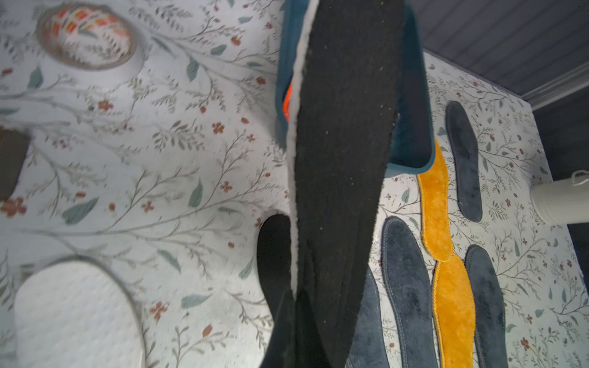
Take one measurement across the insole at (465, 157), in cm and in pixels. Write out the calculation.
True span ≈ 25.6 cm
Endpoints: (456, 101), (475, 221)
Apparent span = √((475 - 456)² + (221 - 101)²) = 121 px
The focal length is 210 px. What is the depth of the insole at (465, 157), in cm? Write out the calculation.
Depth = focal length · true span / apparent span = 210 · 25.6 / 121 = 44.4 cm
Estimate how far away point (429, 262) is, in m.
0.338
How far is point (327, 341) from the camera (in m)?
0.118
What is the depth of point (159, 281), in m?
0.217
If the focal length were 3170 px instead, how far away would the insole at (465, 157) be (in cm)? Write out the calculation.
Depth = focal length · true span / apparent span = 3170 · 25.6 / 121 = 670.7 cm
